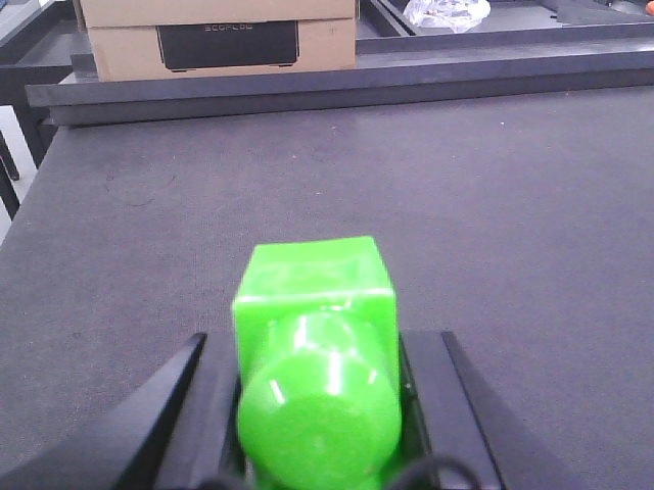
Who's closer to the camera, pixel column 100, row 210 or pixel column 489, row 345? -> Pixel column 489, row 345
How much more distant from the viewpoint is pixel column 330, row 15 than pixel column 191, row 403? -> 32.6 in
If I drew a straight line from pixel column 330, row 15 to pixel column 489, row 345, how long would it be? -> 25.9 in
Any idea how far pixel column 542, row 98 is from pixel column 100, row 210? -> 34.0 in
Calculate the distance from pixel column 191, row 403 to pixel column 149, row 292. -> 20.8 in
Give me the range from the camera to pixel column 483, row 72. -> 39.9 in
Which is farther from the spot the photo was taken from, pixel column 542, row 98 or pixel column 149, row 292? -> Pixel column 542, row 98
